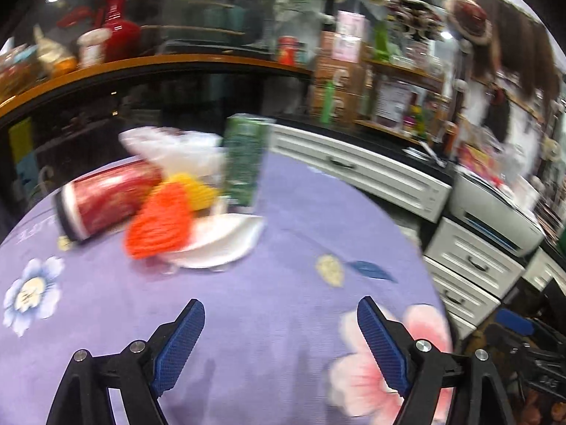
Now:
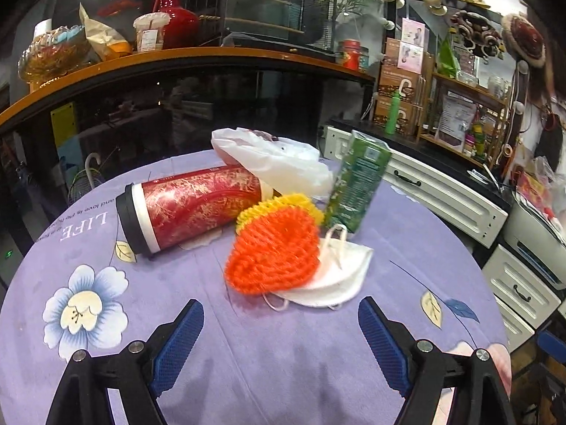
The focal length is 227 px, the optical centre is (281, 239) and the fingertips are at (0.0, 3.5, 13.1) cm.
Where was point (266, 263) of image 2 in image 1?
[148, 231]
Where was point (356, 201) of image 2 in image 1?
[239, 175]
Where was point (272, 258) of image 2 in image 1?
[152, 226]
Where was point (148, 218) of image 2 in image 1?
[76, 210]
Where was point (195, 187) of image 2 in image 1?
[110, 179]
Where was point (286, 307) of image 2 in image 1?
[177, 271]
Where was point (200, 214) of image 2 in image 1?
[115, 202]
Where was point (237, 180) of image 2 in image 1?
[145, 171]
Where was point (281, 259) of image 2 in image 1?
[158, 226]
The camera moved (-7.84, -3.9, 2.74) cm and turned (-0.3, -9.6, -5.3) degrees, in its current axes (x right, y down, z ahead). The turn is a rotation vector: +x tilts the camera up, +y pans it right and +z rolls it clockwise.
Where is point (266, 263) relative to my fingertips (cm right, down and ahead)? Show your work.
Same point in image 1: (148, 231)
Lens distortion: too large to triangulate
Depth by eye: about 18.0 cm
Right of the camera = (x - centre x) * depth / focal length = (266 - 281) * 18.0 / 227 = -1.2 cm
Down from the camera = (y - centre y) * depth / focal length = (263 - 239) * 18.0 / 227 = 1.9 cm
From the fingertips = (right, down, depth) - fingertips = (-1.2, 1.9, 18.0) - (0.0, 3.5, 13.1) = (-1.2, -1.6, 4.9) cm
Between the fingers? no
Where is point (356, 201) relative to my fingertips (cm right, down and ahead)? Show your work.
Same point in image 1: (239, 175)
Lens distortion: small
Without the rotation = (239, 175) rotated by (0.3, 9.6, 5.3) degrees = (283, 173)
Shift in x = 283 - 356 = -73 px
Pixels from centre = 283 - 281 = 2 px
Depth = (focal length * move right - pixels from centre * move ahead) / shift = (227 * (-7.84) - 2 * 2.74) / (-73) = (-1779.68 - 5.48) / (-73) = -1785.16 / (-73) = 24.5 cm
Right of the camera: about 8.5 cm
Down from the camera: about -4.3 cm
From the fingertips = (right, down, depth) - fingertips = (8.5, -4.3, 24.5) - (0.0, 3.5, 13.1) = (8.5, -7.8, 11.4) cm
Between the fingers? no
